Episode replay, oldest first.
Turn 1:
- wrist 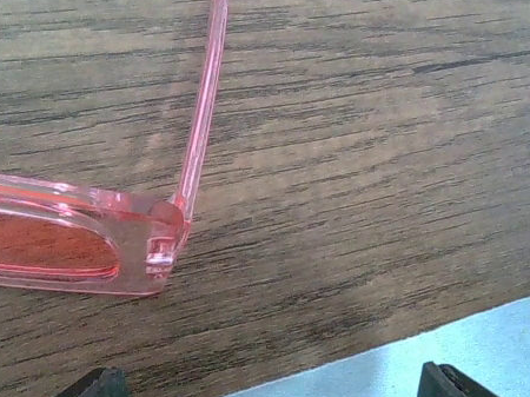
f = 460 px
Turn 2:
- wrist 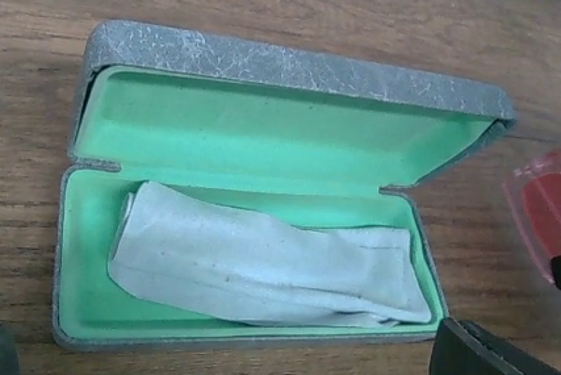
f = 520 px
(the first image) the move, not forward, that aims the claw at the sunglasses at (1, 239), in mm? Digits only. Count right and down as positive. [-59, -27]
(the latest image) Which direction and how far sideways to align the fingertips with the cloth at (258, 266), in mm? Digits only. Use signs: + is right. 14
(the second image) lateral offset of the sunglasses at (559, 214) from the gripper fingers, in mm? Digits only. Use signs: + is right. 171
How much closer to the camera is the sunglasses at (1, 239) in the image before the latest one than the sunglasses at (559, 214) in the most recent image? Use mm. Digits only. 161
